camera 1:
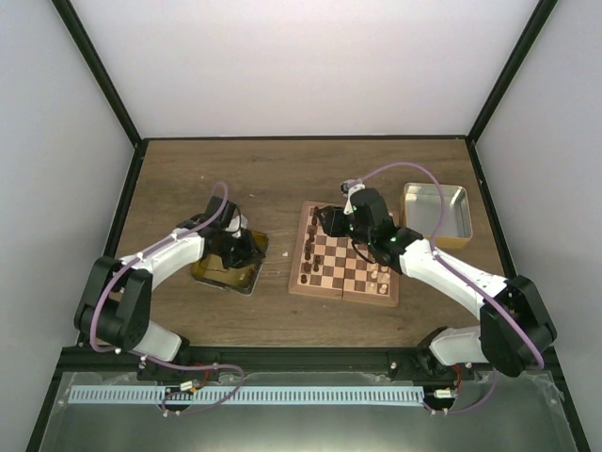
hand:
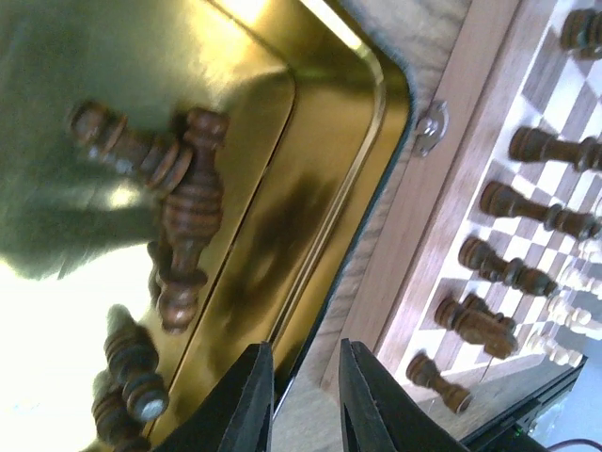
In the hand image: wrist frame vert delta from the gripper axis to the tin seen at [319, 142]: 4.8 centimetres up
